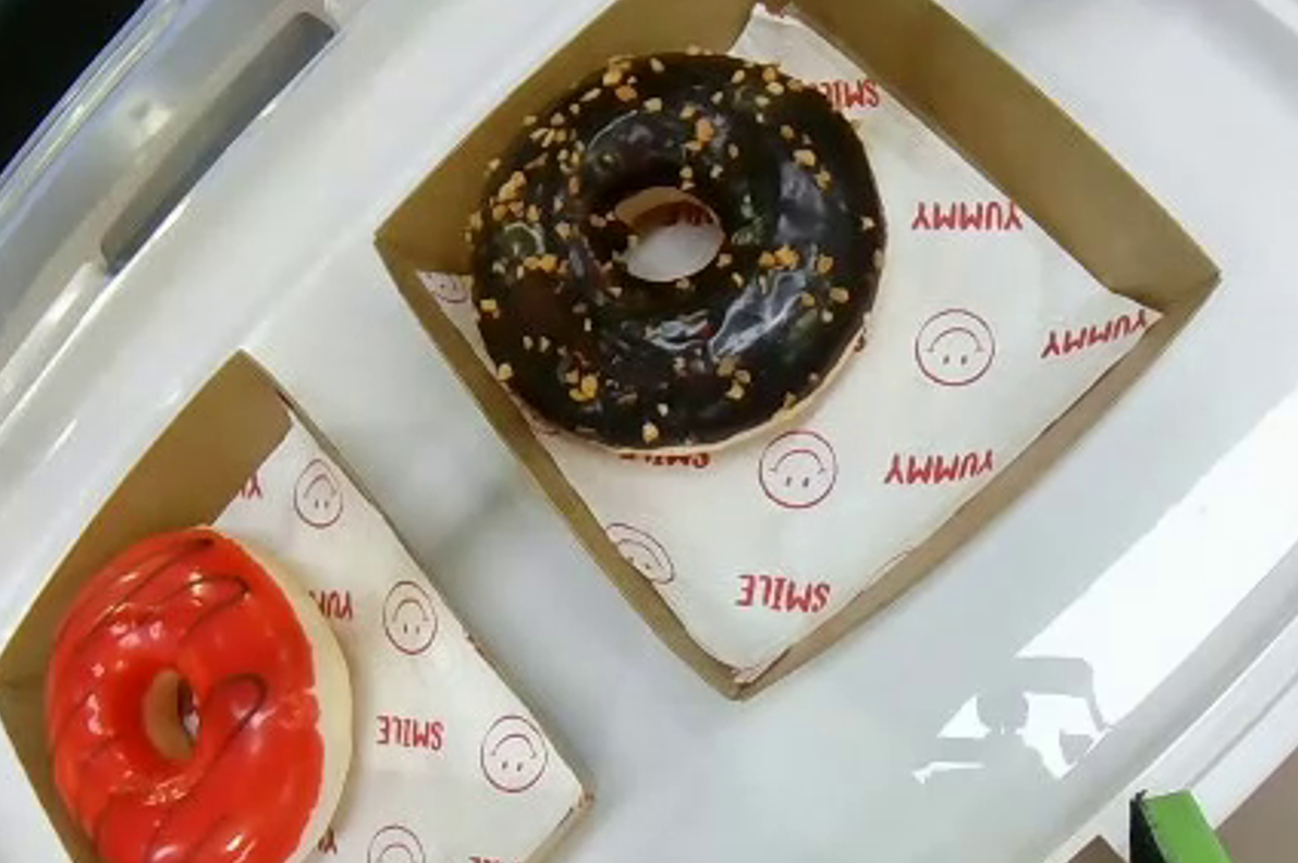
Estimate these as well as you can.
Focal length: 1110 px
**Question:** Please check if the chocolate donut seen at (638, 365)'s width goes beyond 0.05 m. Reply YES or NO.
**Answer:** YES

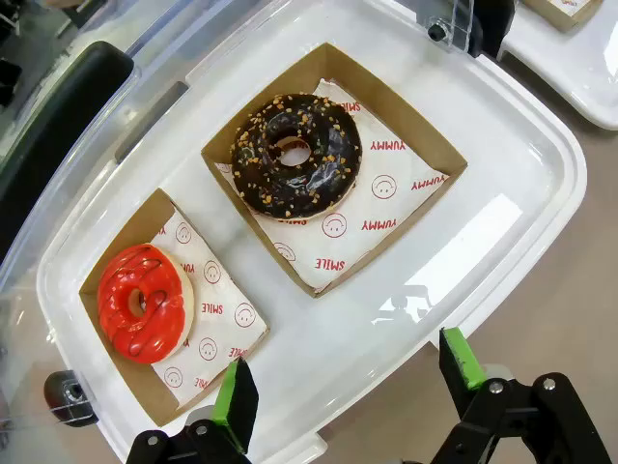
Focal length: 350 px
**Question:** Please check if the dark sprinkled donut seen at (284, 192)'s width goes beyond 0.11 m. Reply YES or NO.
**Answer:** NO

